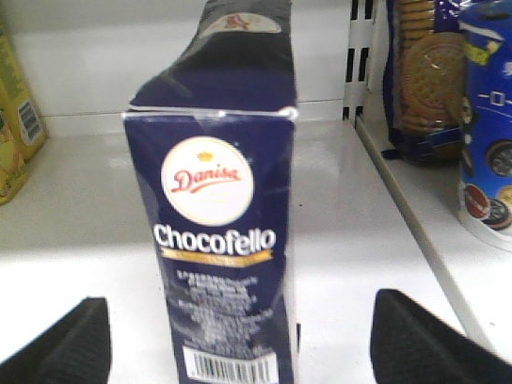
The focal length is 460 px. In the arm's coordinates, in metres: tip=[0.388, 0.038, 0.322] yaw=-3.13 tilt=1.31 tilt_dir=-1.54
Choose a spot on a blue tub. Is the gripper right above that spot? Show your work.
Blue tub: pixel (502, 121)
Going straight down, the gripper lands: below the image
Offset right in the image ≈ 0.119 m
Offset up in the image ≈ 0.116 m
Image right, in the arm's axes = (cos(yaw), sin(yaw)) = (cos(-3.13), sin(-3.13)) = (-1.000, -0.012)
Image up, in the arm's axes = (-sin(yaw), cos(yaw)) = (0.012, -1.000)
Move = offset right · image right + offset up · image up = 0.119 · (-1.000, -0.012) + 0.116 · (0.012, -1.000) = (-0.118, -0.117) m
New position = tip + move = (0.388, 0.038) + (-0.118, -0.117) = (0.270, -0.079) m
Distance to move = √((-0.118)² + (-0.117)²) = 0.166 m
Lined up (within 0.02 m)? 0.166 ≥ 0.02, so no
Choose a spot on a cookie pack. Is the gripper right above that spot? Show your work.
Cookie pack: pixel (426, 76)
Going straight down, the gripper lands: below the image
Offset right in the image ≈ 0.123 m
Offset up in the image ≈ 0.219 m
Image right, in the arm's axes = (cos(yaw), sin(yaw)) = (cos(-3.13), sin(-3.13)) = (-1.000, -0.012)
Image up, in the arm's axes = (-sin(yaw), cos(yaw)) = (0.012, -1.000)
Move = offset right · image right + offset up · image up = 0.123 · (-1.000, -0.012) + 0.219 · (0.012, -1.000) = (-0.120, -0.220) m
New position = tip + move = (0.388, 0.038) + (-0.120, -0.220) = (0.268, -0.182) m
Distance to move = √((-0.120)² + (-0.220)²) = 0.251 m
Lined up (within 0.02 m)? 0.251 ≥ 0.02, so no
